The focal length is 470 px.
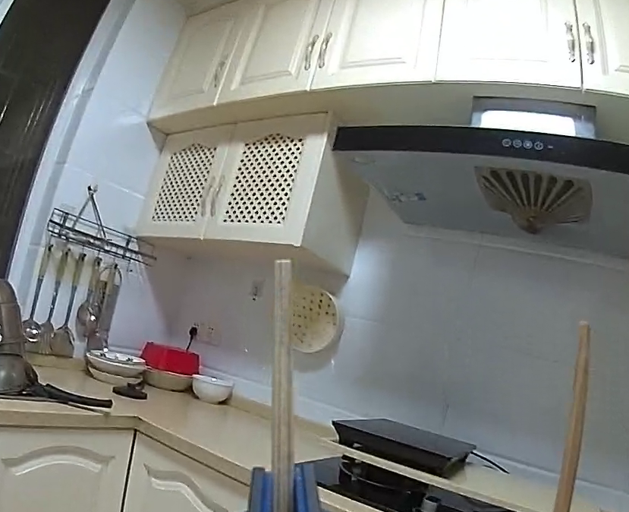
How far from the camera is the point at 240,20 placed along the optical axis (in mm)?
1598

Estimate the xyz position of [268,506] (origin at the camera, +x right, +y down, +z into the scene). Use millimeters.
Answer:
(-10, 57, 96)

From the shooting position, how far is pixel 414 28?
119.2 centimetres

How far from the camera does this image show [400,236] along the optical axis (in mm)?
1512

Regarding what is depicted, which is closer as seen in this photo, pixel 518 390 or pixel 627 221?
pixel 627 221

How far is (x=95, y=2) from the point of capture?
1525 mm

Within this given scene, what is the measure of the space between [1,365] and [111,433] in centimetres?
33.1

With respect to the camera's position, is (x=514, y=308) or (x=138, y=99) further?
(x=138, y=99)

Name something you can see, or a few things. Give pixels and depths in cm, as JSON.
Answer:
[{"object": "upright wooden chopstick", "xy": [282, 373], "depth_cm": 13.4}]

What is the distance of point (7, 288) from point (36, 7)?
1.077 m

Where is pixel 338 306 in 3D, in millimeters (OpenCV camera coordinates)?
(77, 164, 1527)

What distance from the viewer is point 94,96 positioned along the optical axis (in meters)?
1.516

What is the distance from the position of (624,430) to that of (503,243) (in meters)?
0.647

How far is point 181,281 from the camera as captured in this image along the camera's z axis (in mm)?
1925

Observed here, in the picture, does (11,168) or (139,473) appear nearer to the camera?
(139,473)

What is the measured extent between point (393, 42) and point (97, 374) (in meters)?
1.402

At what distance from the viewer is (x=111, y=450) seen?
101.3 centimetres

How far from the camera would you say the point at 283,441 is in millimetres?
119
